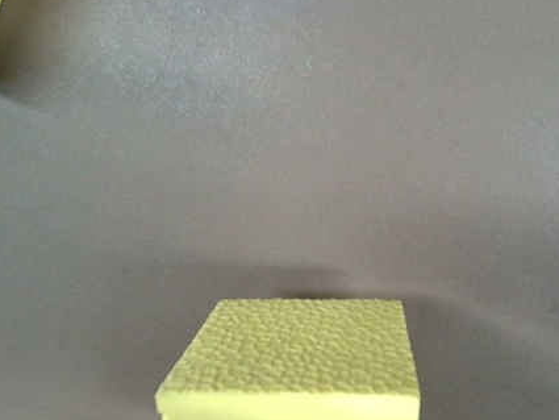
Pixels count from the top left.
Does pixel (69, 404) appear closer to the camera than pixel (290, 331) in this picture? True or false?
False.

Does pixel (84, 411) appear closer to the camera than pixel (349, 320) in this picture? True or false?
False.

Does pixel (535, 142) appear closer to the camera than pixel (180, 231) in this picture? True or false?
True.

